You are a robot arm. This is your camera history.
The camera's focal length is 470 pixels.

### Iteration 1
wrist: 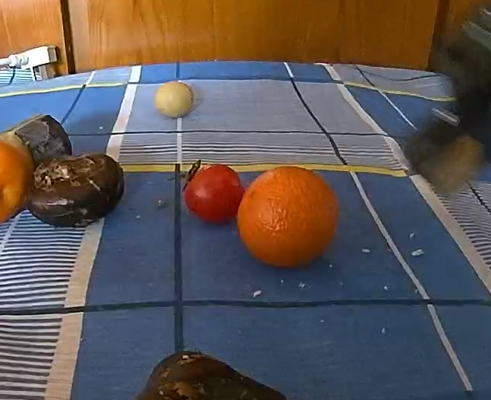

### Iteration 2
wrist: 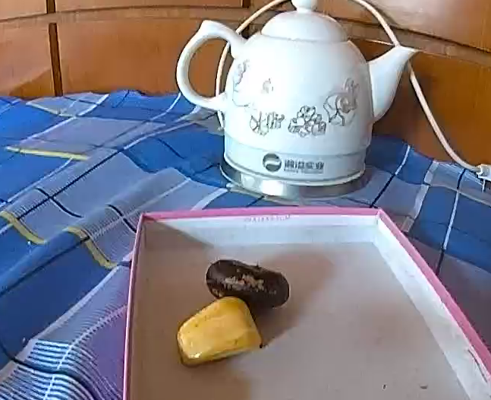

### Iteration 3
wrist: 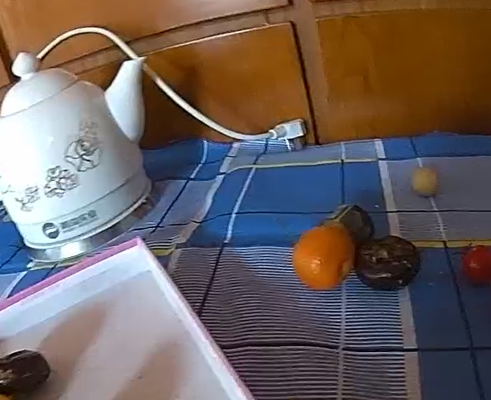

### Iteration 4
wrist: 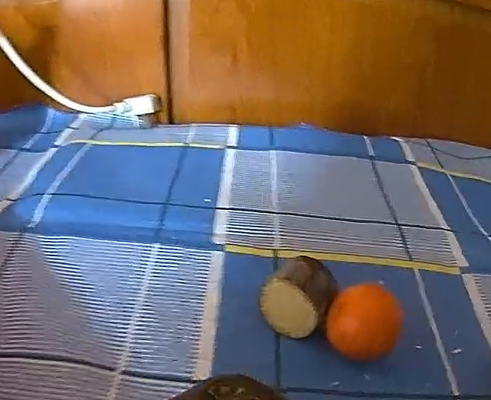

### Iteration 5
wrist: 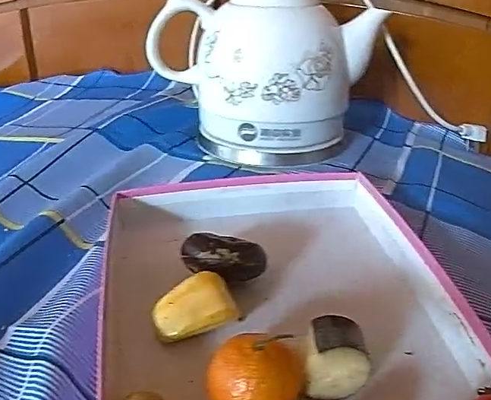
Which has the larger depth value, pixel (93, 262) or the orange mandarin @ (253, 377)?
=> Pixel (93, 262).
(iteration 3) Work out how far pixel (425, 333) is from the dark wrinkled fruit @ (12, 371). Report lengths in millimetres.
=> Around 249mm.
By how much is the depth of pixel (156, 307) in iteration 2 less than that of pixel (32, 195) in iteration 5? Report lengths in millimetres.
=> 100mm.
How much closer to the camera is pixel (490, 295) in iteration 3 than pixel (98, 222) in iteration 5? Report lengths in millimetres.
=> 76mm.
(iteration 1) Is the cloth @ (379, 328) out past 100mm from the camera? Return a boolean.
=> True
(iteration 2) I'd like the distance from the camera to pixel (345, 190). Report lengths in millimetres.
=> Around 457mm.
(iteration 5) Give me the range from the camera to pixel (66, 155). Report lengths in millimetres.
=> Around 436mm.
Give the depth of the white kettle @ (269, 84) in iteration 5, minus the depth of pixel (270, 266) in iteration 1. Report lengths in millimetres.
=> 220mm.
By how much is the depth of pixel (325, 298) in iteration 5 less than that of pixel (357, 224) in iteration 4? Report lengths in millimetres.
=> 67mm.
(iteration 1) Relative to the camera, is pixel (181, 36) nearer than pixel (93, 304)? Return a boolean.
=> False
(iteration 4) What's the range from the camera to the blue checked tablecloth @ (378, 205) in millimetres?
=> Around 366mm.
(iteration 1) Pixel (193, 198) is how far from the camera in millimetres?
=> Around 203mm.
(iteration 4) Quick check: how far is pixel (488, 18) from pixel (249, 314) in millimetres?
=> Around 431mm.
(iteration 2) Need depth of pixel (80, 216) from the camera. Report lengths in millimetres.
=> Around 391mm.
